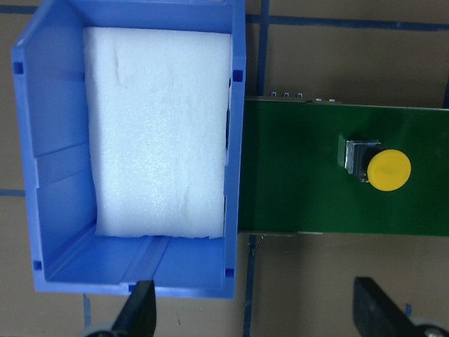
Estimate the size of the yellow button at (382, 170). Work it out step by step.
True span ≈ 3.8 cm
Endpoints: (367, 170), (410, 170)
Span in pixels = 410 - 367 = 43 px
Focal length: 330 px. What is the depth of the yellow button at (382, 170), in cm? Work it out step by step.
Depth = focal length × true span / span in pixels = 330 × 3.8 / 43 = 29.2 cm
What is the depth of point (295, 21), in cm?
40.3
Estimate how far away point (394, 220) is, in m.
0.381
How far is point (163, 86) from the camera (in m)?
0.384
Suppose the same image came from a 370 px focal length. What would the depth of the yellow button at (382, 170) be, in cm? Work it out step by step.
Depth = focal length × true span / span in pixels = 370 × 3.8 / 43 = 32.7 cm
